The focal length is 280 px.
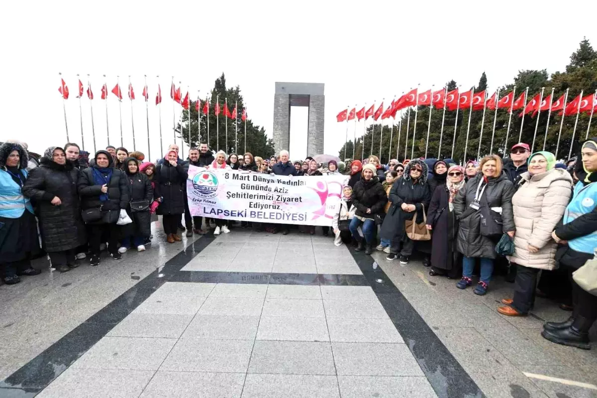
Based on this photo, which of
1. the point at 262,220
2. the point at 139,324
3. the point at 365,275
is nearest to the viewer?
the point at 139,324

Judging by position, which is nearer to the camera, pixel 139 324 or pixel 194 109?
pixel 139 324

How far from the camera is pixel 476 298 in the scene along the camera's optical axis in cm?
347

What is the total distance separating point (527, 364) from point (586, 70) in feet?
99.2

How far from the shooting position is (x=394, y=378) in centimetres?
202

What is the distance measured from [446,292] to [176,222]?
4979mm

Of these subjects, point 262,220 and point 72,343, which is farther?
point 262,220

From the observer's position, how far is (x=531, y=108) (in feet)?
57.7

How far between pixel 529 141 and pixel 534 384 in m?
34.6

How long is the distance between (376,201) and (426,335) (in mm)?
2910

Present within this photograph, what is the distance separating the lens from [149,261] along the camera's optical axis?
451 cm

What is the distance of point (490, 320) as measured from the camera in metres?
2.93

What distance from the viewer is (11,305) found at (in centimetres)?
308

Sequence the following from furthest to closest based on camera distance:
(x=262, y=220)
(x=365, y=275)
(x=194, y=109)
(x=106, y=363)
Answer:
1. (x=194, y=109)
2. (x=262, y=220)
3. (x=365, y=275)
4. (x=106, y=363)

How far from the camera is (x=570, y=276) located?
2.85 m

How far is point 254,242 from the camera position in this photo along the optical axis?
5.81 metres

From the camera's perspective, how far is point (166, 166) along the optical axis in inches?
219

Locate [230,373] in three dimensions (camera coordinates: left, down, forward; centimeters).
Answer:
(50, 128, 203)

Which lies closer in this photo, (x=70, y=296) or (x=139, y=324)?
(x=139, y=324)

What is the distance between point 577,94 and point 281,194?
27868 millimetres

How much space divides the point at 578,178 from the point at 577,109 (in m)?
19.9

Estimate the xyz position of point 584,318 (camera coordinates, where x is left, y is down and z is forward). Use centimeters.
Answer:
(-257, 107, 249)

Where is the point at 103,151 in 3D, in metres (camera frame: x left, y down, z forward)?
(3.11, -0.75, 4.43)
